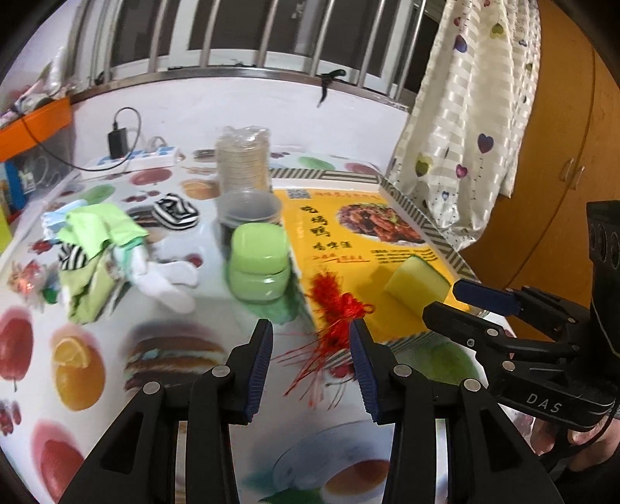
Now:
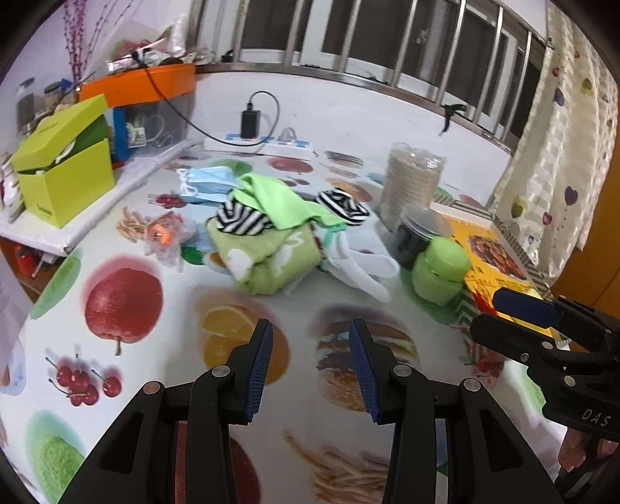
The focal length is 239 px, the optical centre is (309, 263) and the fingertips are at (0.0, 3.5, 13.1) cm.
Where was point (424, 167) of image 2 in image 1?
[242, 147]
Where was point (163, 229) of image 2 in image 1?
[22, 280]
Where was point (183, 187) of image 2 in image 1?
[45, 231]
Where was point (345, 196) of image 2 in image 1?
[173, 201]
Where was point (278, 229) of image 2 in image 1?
[90, 258]
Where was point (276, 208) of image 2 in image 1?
[86, 239]
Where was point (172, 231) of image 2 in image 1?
[28, 280]
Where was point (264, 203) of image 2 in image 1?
[79, 237]
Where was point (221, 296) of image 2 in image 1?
[64, 330]
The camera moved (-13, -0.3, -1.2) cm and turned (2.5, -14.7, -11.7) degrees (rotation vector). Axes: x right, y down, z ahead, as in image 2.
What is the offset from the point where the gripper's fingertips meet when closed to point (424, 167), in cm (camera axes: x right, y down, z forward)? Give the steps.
Same point in image 1: (242, 147)
Lens distortion: too large to triangulate
Depth by eye: about 25.3 cm
Right of the camera: about 14.2 cm
Down from the camera: about -11.9 cm
Offset = (right, down, depth) - fingertips = (14.2, -11.9, 25.3) - (0.0, 3.5, 13.1) = (14.2, -15.4, 12.2) cm
Between the fingers? no
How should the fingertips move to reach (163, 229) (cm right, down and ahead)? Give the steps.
Same point in image 1: (22, 280)
Lens distortion: too large to triangulate
Depth by eye: about 19.1 cm
Right of the camera: about -13.6 cm
Down from the camera: about -3.2 cm
Offset = (right, down, depth) - fingertips = (-13.6, -3.2, 19.1) - (0.0, 3.5, 13.1) = (-13.6, -6.7, 6.0) cm
Between the fingers? no
